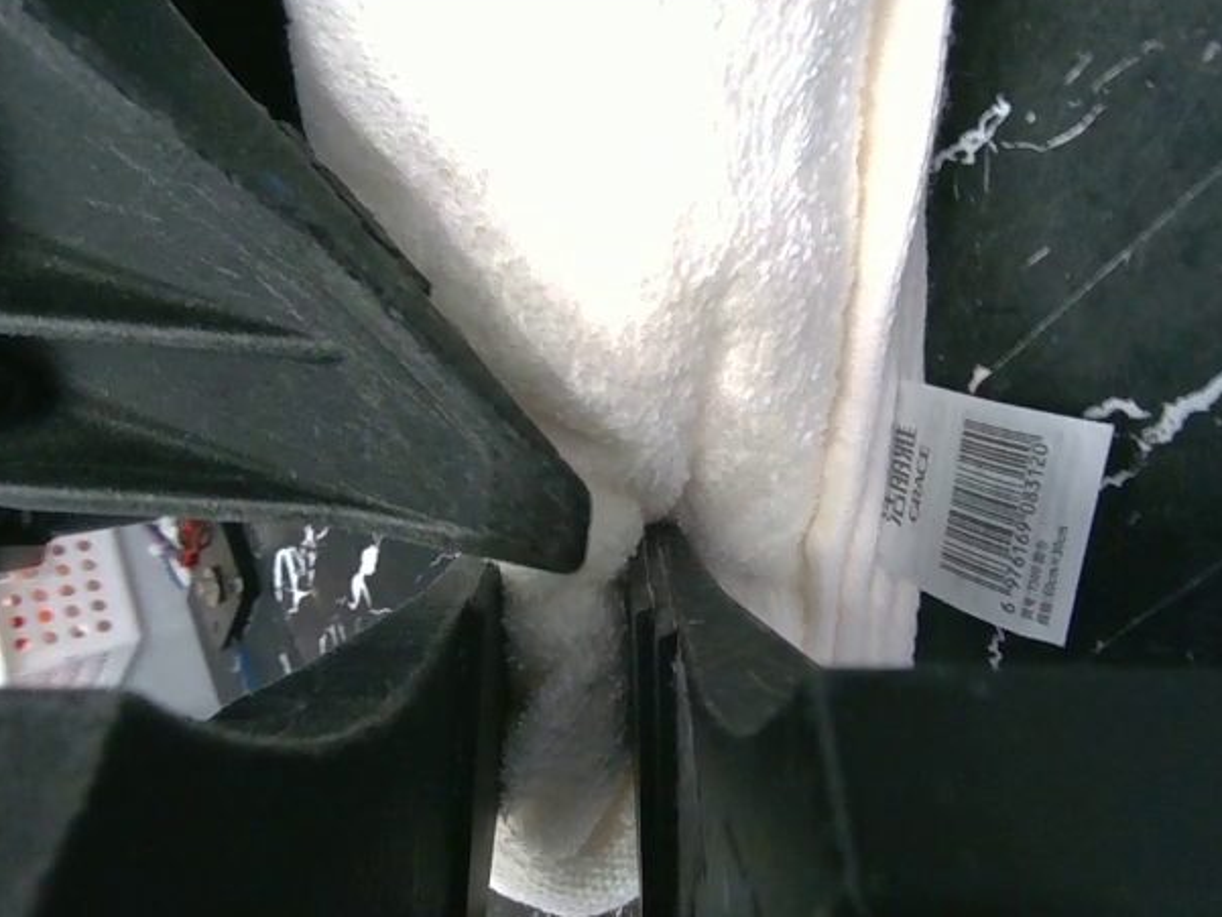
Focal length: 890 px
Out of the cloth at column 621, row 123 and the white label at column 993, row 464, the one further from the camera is the white label.
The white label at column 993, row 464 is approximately 1.2 inches in width.
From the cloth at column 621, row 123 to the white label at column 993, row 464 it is 3.0 inches.
